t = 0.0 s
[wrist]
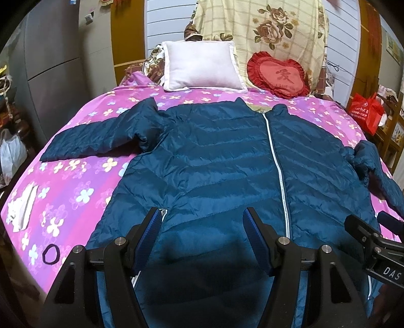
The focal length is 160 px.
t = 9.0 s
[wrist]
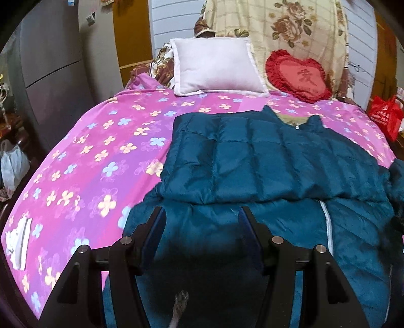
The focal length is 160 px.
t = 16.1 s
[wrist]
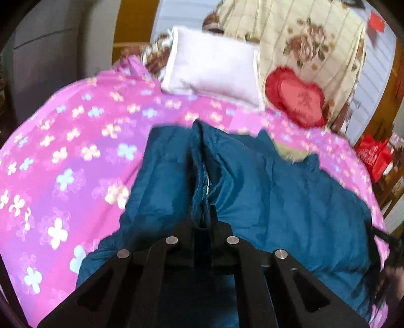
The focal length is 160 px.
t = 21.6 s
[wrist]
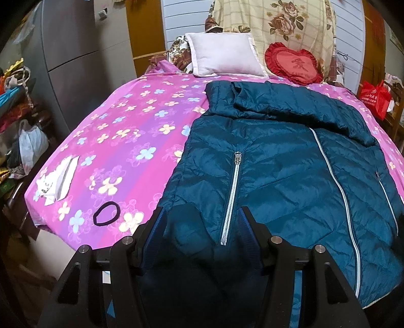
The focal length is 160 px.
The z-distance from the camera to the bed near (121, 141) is 0.33 metres.
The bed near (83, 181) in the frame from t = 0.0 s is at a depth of 0.25 metres.
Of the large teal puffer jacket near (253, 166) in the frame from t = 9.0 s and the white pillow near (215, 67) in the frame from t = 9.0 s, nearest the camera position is the large teal puffer jacket.
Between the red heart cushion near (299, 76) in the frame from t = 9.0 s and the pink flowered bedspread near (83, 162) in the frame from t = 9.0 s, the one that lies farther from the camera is the red heart cushion.
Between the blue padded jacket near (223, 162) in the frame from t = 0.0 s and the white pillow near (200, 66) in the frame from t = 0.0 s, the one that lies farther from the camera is the white pillow.
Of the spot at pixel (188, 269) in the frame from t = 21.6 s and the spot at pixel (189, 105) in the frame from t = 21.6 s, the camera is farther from the spot at pixel (189, 105) in the frame from t = 21.6 s.
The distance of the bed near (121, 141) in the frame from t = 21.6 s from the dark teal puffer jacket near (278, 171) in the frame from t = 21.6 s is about 0.33 metres.
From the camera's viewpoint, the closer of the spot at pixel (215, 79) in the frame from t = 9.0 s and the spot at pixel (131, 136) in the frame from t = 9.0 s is the spot at pixel (131, 136) in the frame from t = 9.0 s.
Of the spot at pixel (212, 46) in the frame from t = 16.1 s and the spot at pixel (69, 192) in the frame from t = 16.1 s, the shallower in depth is the spot at pixel (69, 192) in the frame from t = 16.1 s.
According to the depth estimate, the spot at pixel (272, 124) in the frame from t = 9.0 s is 0.29 metres from the camera.
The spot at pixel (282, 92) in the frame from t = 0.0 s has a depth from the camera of 0.80 metres.
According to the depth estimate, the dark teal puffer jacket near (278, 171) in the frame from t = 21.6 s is 0.21 metres from the camera.
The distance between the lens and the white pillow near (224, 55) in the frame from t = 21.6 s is 0.69 metres.
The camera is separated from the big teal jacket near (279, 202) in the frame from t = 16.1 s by 0.16 metres.
